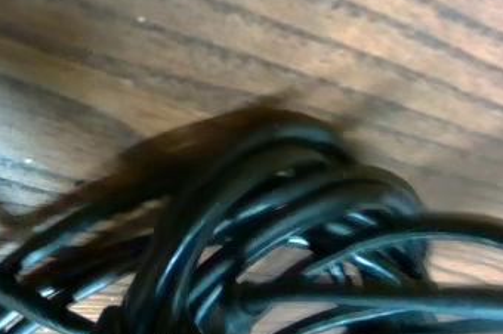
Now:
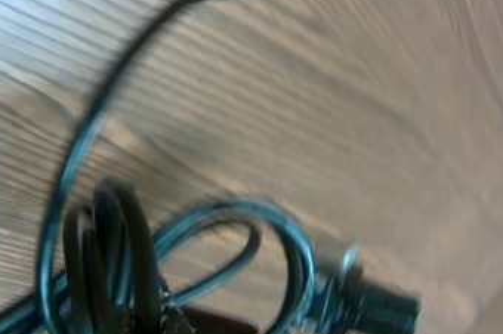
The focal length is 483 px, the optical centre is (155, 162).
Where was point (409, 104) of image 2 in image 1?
out of view
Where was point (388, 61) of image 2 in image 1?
out of view
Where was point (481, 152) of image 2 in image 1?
out of view
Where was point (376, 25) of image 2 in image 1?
out of view
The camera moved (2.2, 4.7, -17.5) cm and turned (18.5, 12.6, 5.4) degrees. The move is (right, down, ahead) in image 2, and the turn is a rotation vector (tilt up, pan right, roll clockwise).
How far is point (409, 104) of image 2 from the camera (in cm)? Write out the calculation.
Same point in image 1: out of view, so can't triangulate
Depth: about 41.9 cm
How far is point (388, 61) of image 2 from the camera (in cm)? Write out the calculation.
Same point in image 1: out of view, so can't triangulate
Depth: about 37.6 cm
